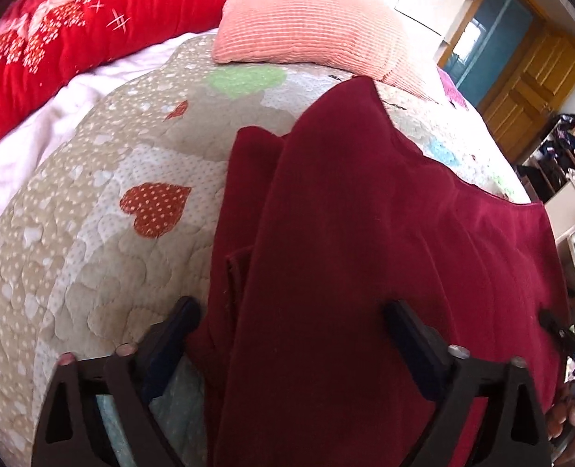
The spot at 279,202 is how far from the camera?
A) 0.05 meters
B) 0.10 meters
B) 0.10 meters
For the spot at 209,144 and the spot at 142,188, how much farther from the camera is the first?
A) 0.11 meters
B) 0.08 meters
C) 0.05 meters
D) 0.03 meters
D) 0.03 meters
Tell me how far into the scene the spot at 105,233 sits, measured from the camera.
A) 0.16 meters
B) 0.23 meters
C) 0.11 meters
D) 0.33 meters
C) 0.11 meters
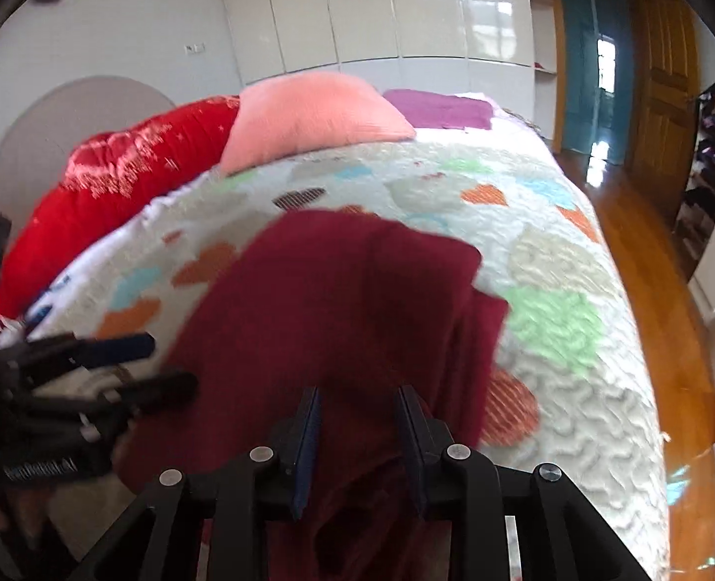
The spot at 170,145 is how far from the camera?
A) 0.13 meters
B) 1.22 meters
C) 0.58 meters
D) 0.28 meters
C) 0.58 meters
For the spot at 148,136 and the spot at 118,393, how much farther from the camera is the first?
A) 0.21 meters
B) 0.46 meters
B) 0.46 meters
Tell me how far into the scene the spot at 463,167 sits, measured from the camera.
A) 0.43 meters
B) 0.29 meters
A) 0.43 meters
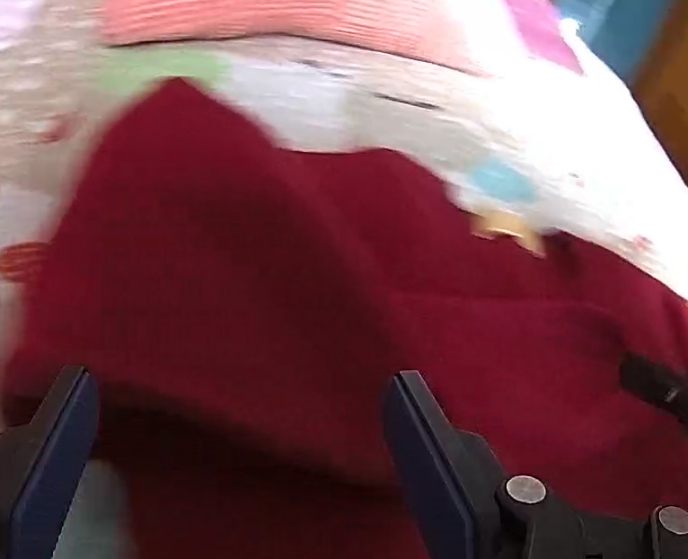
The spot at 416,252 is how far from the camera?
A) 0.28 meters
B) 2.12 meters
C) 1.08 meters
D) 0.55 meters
A) 0.28 meters
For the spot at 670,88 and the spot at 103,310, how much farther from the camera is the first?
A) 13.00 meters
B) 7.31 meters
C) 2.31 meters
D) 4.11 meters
C) 2.31 meters
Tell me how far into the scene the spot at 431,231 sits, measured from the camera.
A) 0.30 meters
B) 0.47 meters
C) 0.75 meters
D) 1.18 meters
A) 0.30 meters
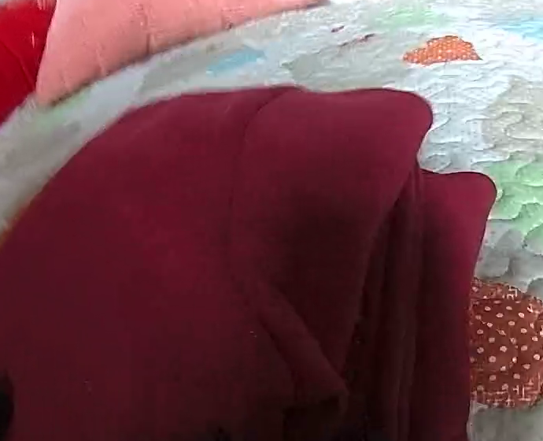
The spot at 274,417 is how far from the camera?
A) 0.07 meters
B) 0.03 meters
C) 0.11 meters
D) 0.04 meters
C) 0.11 meters
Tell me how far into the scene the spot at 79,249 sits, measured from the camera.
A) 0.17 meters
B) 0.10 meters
A) 0.17 meters
